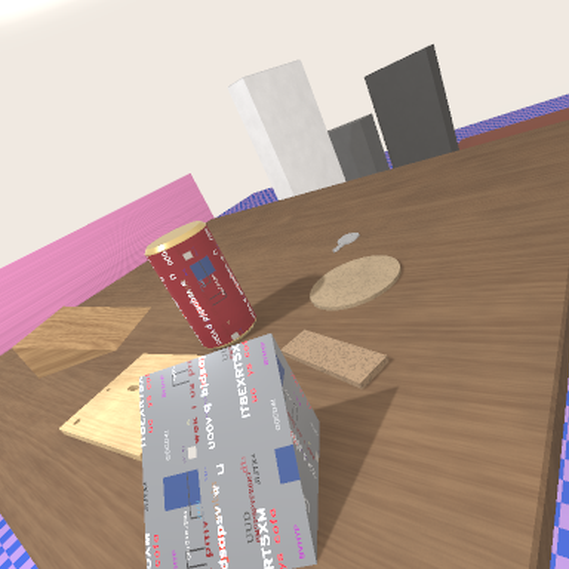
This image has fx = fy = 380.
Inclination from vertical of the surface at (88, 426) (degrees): 90 degrees
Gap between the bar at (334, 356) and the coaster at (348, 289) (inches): 1.5 inches
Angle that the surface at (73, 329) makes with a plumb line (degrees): 67 degrees
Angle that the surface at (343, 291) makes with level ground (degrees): 0 degrees
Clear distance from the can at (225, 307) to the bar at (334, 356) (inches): 2.8 inches
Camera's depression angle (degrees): 22 degrees
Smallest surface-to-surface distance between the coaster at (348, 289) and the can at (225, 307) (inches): 2.5 inches
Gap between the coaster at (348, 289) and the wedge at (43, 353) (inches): 11.6 inches
